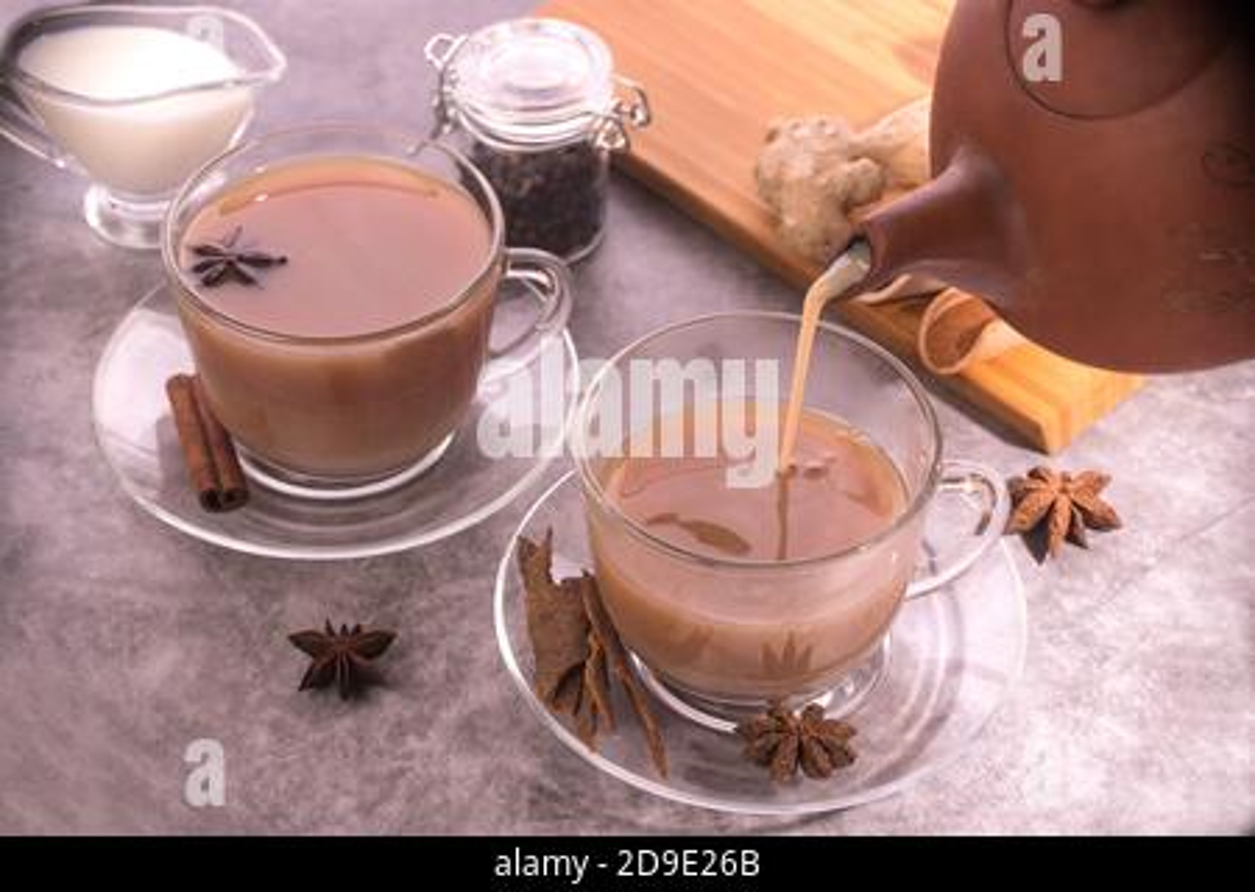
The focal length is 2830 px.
How far does the glass mug of tea seen at (773, 531) lie from the point of view of this shot (inches)? Roughly is fine. Just the number.
30

Any idea how far the cinnamon stick seen at (204, 447) is from the glass jar with lid seen at (539, 124) (inches)? Roughly is fine. Just the number.
6

Is the ginger root seen at (838, 174) more than 60 inches from where the picture was taken?
No

Find the real distance, not the image one, between the glass mug of tea seen at (773, 531) and the ginger root seen at (838, 174). In inches, please. Roughly is fine. Just the number.
7

Which object has the greater depth, the glass jar with lid seen at (539, 124) or the glass saucer seen at (891, 720)?
glass jar with lid

